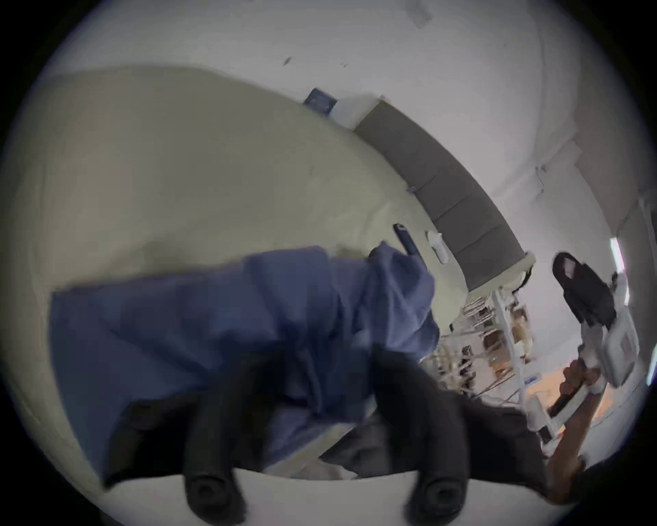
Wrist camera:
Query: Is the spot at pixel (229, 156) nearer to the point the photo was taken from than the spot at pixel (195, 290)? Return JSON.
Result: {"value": false}
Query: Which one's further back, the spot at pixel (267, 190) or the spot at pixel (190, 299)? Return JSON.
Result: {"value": "spot at pixel (267, 190)"}
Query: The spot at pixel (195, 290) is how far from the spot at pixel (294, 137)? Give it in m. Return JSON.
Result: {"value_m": 0.440}
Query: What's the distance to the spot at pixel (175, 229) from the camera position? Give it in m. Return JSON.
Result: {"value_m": 0.136}
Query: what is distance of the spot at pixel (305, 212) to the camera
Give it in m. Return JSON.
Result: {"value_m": 0.270}
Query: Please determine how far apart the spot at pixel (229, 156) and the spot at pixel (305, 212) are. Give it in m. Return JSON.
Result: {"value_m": 0.142}
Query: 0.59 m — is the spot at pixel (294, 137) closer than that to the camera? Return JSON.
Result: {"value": true}
